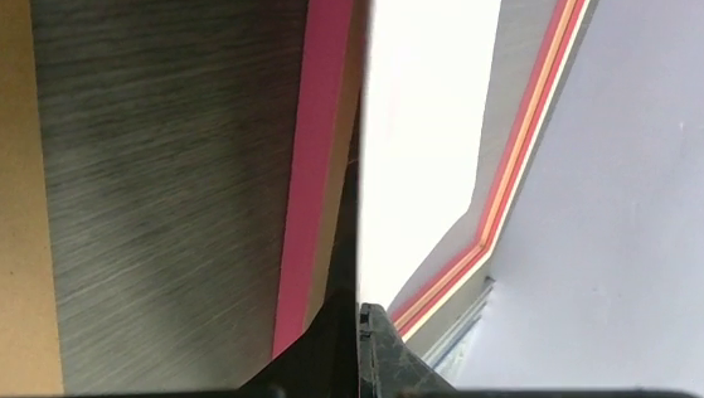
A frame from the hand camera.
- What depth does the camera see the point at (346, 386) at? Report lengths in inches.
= 3.4
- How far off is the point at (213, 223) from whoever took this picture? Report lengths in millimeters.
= 219
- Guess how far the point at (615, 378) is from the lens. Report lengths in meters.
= 0.736
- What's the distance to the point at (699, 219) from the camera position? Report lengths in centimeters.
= 60.6
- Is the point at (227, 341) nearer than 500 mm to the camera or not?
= Yep
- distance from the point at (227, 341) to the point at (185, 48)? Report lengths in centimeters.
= 15.1
